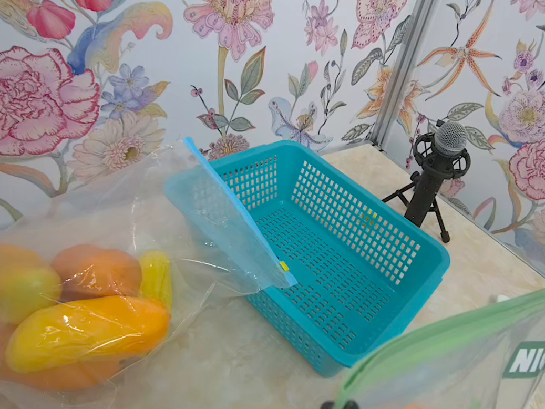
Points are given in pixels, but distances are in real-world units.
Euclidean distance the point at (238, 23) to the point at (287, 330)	0.451m
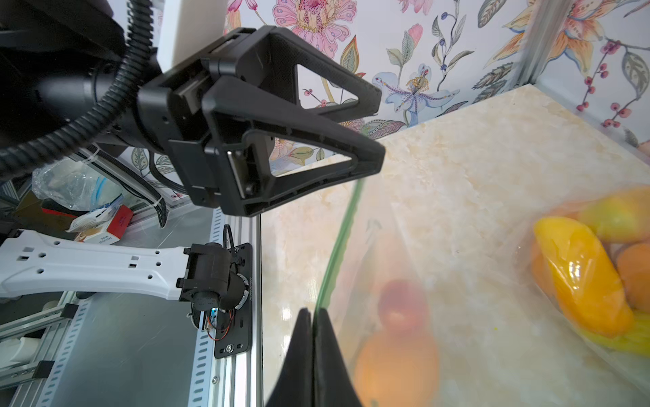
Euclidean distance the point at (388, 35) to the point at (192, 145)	0.496m
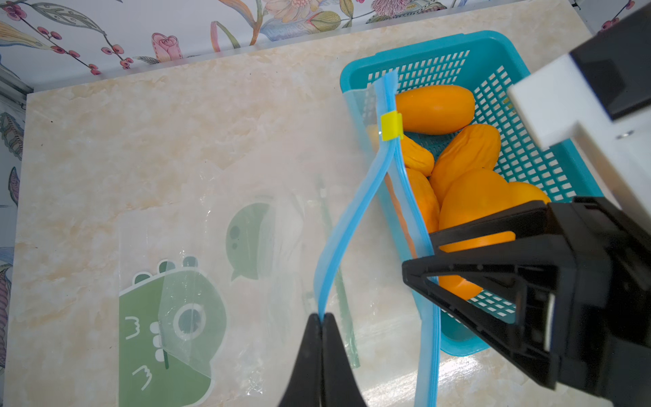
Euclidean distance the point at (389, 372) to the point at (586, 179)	0.333m
